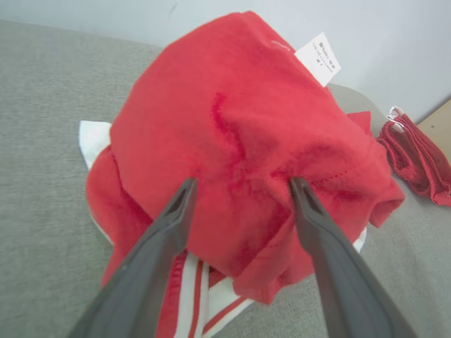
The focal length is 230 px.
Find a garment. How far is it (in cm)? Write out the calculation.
Location: (420, 165)
Edges: (404, 179), (437, 147)
Size in pixels = sqrt((437 - 404)^2 + (179 - 147)^2) = 46 px
Real size ≈ 6.7 cm
Distance from the camera = focal length * real size / size in pixels = 230 * 6.7 / 46 = 33.5 cm
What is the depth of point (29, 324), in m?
0.105
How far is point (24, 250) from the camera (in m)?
0.119
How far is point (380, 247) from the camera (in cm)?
24.0
